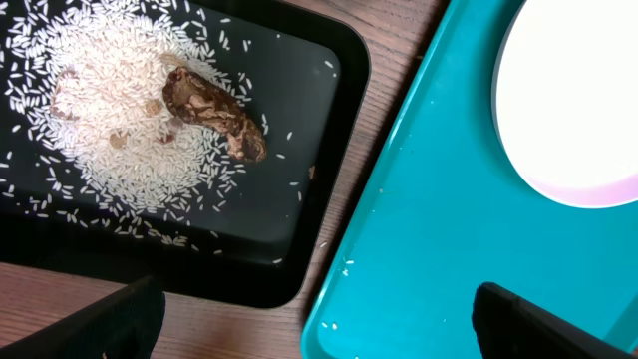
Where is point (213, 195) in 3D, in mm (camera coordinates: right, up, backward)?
(-76, -11, -231)

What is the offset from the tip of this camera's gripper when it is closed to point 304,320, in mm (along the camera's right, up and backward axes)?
(-12, -86, -180)

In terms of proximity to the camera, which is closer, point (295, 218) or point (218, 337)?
point (295, 218)

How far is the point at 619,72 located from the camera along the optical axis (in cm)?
23.0

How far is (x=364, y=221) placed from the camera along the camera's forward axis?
24.8cm

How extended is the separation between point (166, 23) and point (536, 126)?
26.0 cm

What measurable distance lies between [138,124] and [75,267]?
103 mm

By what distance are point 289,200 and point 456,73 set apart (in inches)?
5.77

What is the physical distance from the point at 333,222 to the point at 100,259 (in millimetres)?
167

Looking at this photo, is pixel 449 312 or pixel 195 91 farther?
pixel 449 312

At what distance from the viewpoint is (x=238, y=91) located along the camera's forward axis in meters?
0.211

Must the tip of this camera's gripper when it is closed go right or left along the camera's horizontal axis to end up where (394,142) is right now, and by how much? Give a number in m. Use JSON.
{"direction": "right", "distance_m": 0.052}

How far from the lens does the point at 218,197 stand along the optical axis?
23.2 centimetres

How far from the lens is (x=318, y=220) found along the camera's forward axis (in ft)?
0.698

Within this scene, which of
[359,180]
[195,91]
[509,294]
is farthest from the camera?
[359,180]

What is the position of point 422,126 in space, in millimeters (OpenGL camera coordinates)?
(73, 39, -230)

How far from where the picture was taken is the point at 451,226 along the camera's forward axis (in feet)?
0.844

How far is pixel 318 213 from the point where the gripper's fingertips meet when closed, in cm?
12.2

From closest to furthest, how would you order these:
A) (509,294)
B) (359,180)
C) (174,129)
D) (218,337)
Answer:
(509,294), (174,129), (359,180), (218,337)

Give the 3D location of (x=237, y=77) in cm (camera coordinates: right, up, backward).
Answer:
(-5.3, 6.7, -20.9)

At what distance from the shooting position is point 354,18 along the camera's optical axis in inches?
8.17

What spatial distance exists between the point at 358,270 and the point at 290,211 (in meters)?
0.075

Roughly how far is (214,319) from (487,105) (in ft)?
0.885

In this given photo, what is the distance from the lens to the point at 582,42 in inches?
8.68

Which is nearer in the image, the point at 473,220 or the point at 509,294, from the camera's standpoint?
the point at 509,294

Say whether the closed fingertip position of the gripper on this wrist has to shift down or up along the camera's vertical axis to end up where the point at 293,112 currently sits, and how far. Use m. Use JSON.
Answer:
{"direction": "up", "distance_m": 0.080}

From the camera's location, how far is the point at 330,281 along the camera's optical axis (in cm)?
25.3
